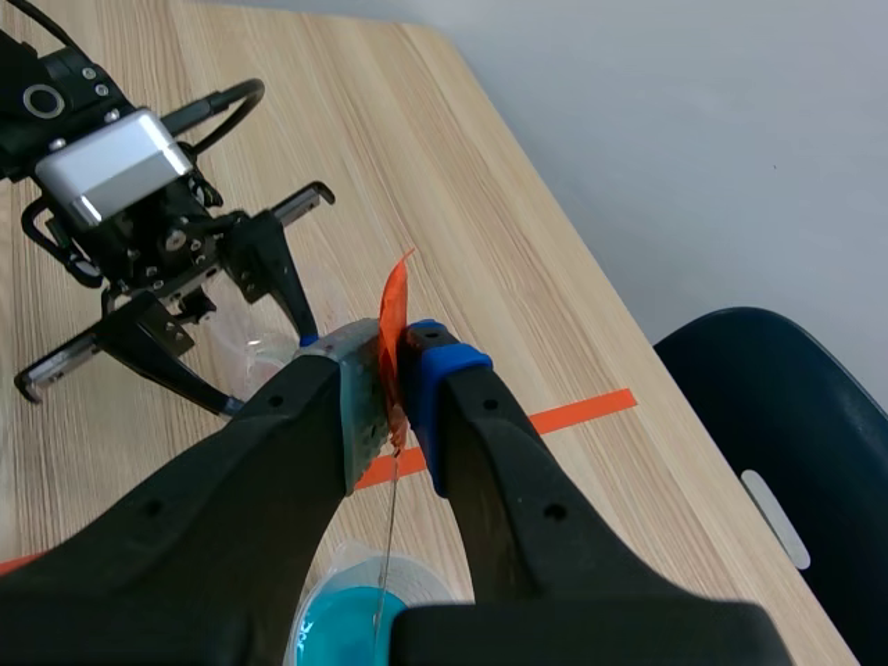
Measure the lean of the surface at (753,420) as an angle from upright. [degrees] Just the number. 17
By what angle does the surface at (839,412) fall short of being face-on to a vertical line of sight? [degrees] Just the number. 48
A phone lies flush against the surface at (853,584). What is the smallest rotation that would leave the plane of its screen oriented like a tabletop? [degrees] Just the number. 84
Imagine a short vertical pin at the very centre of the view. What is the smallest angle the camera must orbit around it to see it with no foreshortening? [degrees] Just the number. 52
